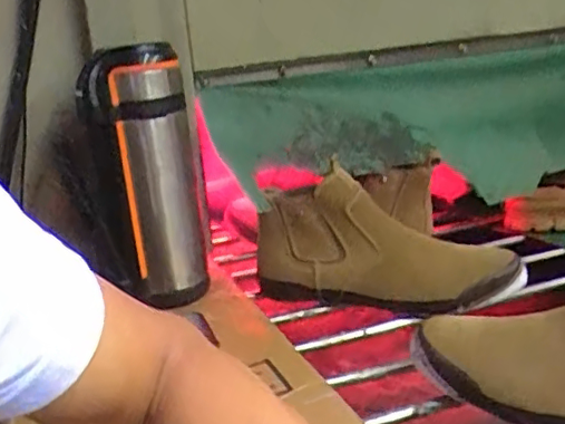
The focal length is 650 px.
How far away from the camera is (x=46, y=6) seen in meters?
0.646

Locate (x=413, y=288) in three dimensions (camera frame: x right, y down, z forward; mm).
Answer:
(141, 82, 707)

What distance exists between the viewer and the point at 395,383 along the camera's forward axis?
0.730 metres

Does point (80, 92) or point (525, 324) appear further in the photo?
point (80, 92)

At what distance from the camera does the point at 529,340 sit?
54.2cm

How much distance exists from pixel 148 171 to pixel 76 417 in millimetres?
358

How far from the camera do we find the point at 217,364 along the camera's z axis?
0.355 m

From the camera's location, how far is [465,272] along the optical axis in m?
0.701

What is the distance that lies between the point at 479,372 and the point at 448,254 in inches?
7.11

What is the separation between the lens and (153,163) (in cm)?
65.8

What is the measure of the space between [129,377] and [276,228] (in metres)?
0.428

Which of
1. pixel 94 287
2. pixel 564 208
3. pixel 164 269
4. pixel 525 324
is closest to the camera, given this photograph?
pixel 94 287

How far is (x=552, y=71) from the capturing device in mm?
1052

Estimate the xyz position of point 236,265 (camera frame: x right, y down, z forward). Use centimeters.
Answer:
(-6.9, 8.0, 98.0)

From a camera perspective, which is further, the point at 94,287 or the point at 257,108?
the point at 257,108

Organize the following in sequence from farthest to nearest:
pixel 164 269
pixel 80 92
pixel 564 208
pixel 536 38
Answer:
pixel 536 38 > pixel 564 208 > pixel 164 269 > pixel 80 92

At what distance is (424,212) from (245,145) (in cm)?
30.6

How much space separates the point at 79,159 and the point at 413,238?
368mm

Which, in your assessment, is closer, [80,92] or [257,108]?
[80,92]

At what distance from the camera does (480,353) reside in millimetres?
566

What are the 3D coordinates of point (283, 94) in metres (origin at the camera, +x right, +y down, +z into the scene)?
(0.001, -0.155, 0.859)

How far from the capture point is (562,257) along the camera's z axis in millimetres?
864

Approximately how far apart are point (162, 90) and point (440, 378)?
37.1 cm
